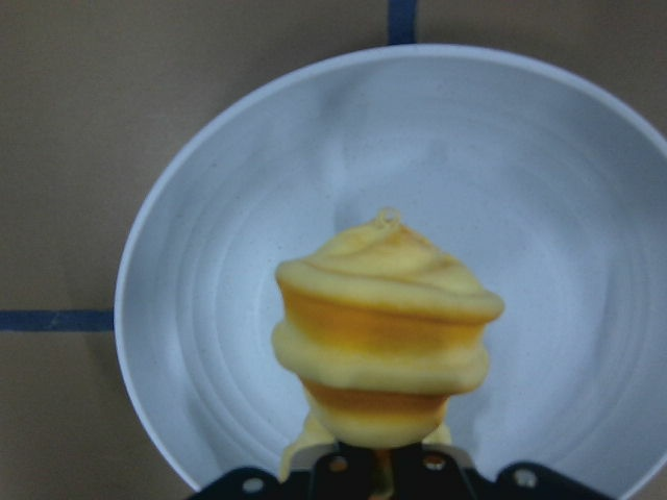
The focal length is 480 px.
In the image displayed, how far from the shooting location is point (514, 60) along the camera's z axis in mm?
149

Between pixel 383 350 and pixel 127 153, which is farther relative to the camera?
pixel 127 153

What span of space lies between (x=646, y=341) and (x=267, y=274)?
14.0cm

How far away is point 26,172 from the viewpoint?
0.570 feet

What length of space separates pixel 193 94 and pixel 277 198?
0.04 meters

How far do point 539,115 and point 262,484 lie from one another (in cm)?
13.4

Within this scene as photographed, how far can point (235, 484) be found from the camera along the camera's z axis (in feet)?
0.34

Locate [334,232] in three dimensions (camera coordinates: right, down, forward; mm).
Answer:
(-1, -6, 175)

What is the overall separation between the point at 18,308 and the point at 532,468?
19.5 cm

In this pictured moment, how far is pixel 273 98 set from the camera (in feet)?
0.48

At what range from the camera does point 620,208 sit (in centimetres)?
16.6

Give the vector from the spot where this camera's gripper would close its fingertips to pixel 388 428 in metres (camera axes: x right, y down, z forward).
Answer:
(0.001, -0.014, -0.041)

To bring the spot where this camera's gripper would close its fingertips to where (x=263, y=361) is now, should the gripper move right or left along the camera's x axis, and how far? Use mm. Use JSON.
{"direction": "left", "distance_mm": 41}

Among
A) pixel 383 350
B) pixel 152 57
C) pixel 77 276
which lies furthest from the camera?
pixel 77 276

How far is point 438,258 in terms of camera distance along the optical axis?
0.425ft

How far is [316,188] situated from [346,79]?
3.8 cm

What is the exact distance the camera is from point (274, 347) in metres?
0.13

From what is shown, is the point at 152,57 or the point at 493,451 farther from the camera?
the point at 493,451

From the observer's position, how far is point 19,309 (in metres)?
0.20

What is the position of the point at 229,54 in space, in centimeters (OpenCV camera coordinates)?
(-3.4, -6.3, 15.5)

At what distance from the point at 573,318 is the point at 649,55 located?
0.09 metres

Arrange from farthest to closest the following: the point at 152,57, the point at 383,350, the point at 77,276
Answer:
1. the point at 77,276
2. the point at 152,57
3. the point at 383,350

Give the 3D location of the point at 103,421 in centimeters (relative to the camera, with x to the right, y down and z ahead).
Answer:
(-10.3, 7.6, 21.5)

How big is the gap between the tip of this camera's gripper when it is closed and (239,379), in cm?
6.3

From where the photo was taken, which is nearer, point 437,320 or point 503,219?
point 437,320

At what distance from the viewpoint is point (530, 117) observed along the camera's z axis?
15.6cm

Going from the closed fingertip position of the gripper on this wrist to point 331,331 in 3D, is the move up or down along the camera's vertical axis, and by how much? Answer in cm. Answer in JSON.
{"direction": "up", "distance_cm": 3.8}
